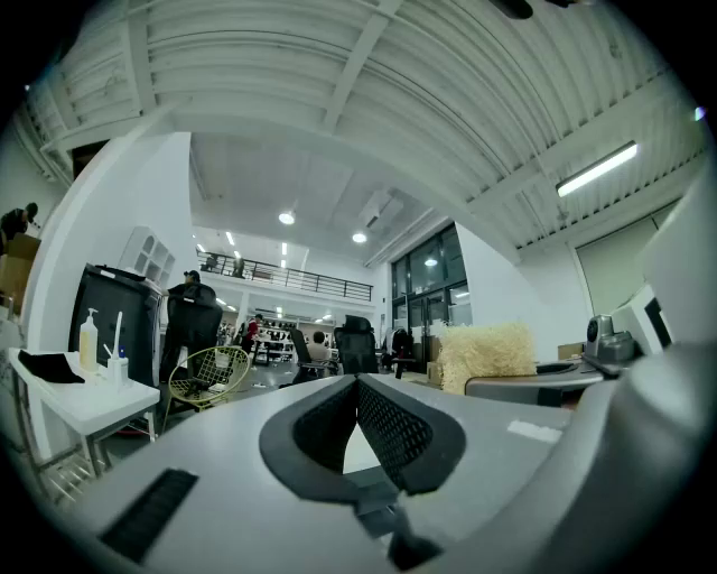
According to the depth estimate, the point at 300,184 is 4.81m from the camera.
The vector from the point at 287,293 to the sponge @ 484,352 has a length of 6.72m.
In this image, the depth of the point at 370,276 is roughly 7.96m.
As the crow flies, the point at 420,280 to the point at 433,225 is 1.89m.
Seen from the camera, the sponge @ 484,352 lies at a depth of 0.11m.
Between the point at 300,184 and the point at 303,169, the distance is 0.54m.
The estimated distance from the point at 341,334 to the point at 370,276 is 6.55m.
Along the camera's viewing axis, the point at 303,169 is 4.35m out.
